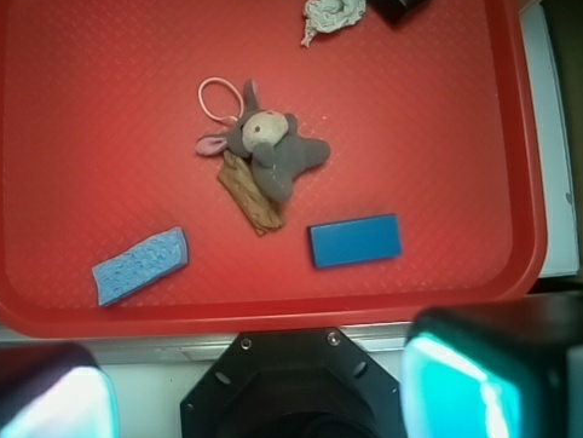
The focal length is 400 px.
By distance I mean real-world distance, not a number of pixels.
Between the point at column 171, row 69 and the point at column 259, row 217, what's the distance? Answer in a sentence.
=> The straight-line distance between the point at column 171, row 69 and the point at column 259, row 217 is 13.2 cm.
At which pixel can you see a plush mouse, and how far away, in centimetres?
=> column 271, row 147, 26.4 cm
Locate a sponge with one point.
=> column 140, row 268
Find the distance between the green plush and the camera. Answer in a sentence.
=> I don't see a green plush.
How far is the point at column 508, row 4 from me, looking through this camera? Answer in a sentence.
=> The point at column 508, row 4 lies at roughly 30.9 cm from the camera.
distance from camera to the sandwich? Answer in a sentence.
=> The camera can't see the sandwich from here.
